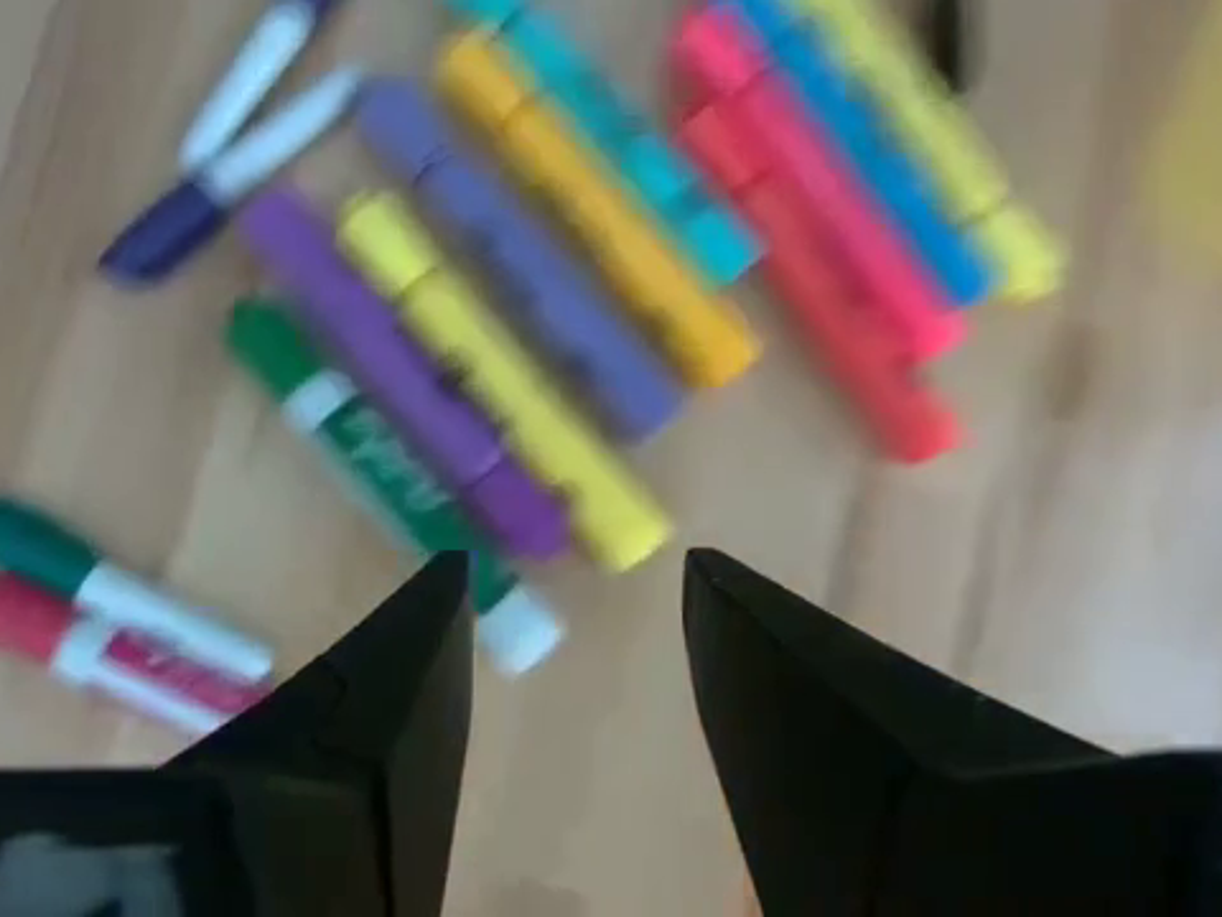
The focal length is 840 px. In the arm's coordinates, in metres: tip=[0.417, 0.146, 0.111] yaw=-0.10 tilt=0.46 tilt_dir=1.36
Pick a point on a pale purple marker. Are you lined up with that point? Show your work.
Pale purple marker: pixel (449, 431)
Going straight down, the gripper lands at: (533, 565)
Offset right in the image: about -0.022 m
Offset up in the image: about 0.034 m
Image right, in the arm's axes = (cos(yaw), sin(yaw)) = (cos(-0.10), sin(-0.10)) = (0.995, -0.100)
Image up, in the arm's axes = (-sin(yaw), cos(yaw)) = (0.100, 0.995)
Move = offset right * image right + offset up * image up = -0.022 * (0.995, -0.100) + 0.034 * (0.100, 0.995) = (-0.018, 0.036) m
Goal = tip + move = (0.417, 0.146) + (-0.018, 0.036) = (0.399, 0.182) m
Distance to move = sqrt((-0.018)^2 + 0.036^2) = 0.040 m
Lined up (within 0.02 m)? 0.040 >= 0.02, so no
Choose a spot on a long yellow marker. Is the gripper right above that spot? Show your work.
Long yellow marker: pixel (617, 520)
Going straight down, the gripper lands at: (533, 565)
Offset right in the image: about 0.022 m
Offset up in the image: about 0.011 m
Image right, in the arm's axes = (cos(yaw), sin(yaw)) = (cos(-0.10), sin(-0.10)) = (0.995, -0.100)
Image up, in the arm's axes = (-sin(yaw), cos(yaw)) = (0.100, 0.995)
Move = offset right * image right + offset up * image up = 0.022 * (0.995, -0.100) + 0.011 * (0.100, 0.995) = (0.023, 0.009) m
Goal = tip + move = (0.417, 0.146) + (0.023, 0.009) = (0.440, 0.155) m
Distance to move = sqrt(0.023^2 + 0.009^2) = 0.025 m
Lined up (within 0.02 m)? 0.025 >= 0.02, so no
